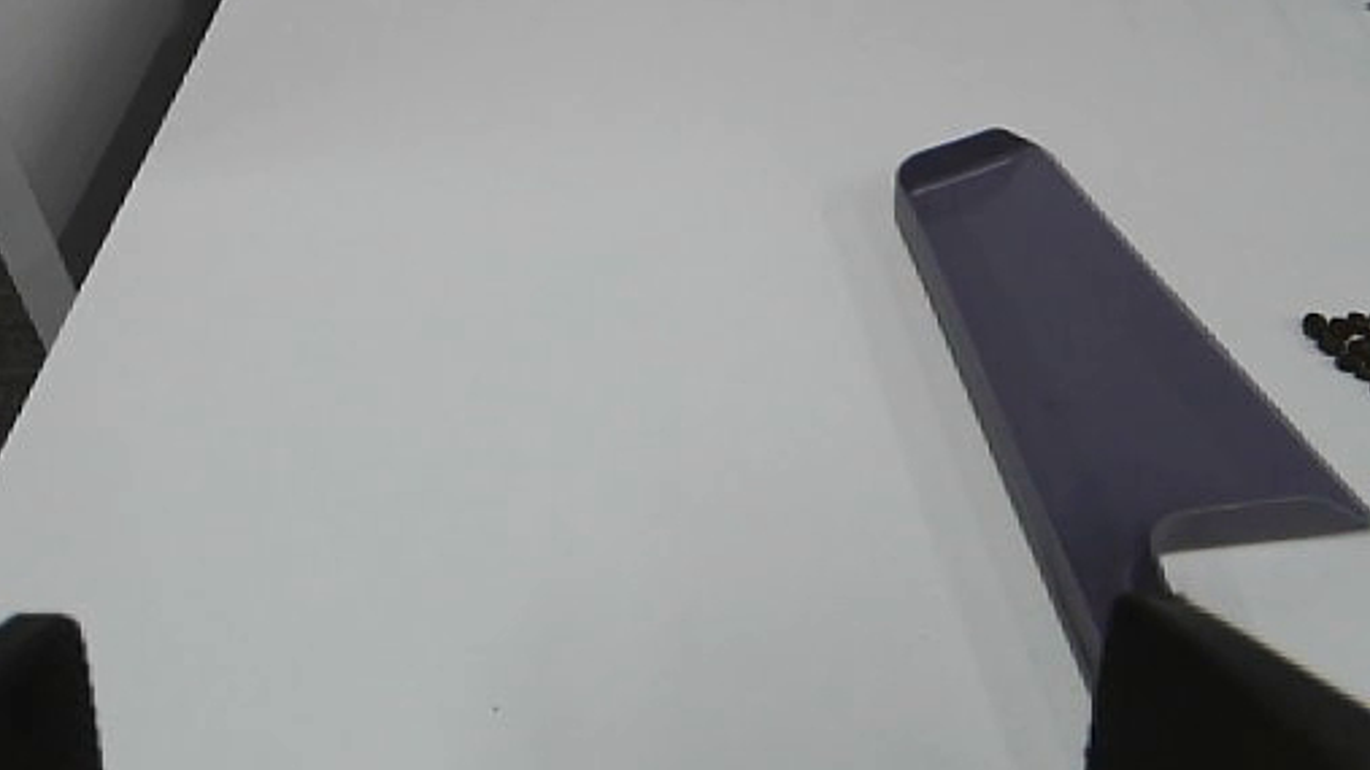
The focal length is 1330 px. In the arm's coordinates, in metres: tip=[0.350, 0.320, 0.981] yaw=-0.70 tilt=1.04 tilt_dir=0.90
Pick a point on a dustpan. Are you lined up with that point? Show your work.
Dustpan: pixel (1109, 393)
Where the gripper would land if lowered vertically: below the picture
Gap right in the picture ≈ 0.180 m
Gap up in the picture ≈ 0.234 m
Picture right, in the arm's axes = (cos(yaw), sin(yaw)) = (cos(-0.70), sin(-0.70)) = (0.765, -0.644)
Picture up, in the arm's axes = (-sin(yaw), cos(yaw)) = (0.644, 0.765)
Move = gap right * picture right + gap up * picture up = 0.180 * (0.765, -0.644) + 0.234 * (0.644, 0.765) = (0.288, 0.063) m
Target = tip + move = (0.350, 0.320) + (0.288, 0.063) = (0.638, 0.383) m
Distance to move = sqrt(0.288^2 + 0.063^2) = 0.295 m
Lined up (within 0.02 m)? 0.295 >= 0.02, so no
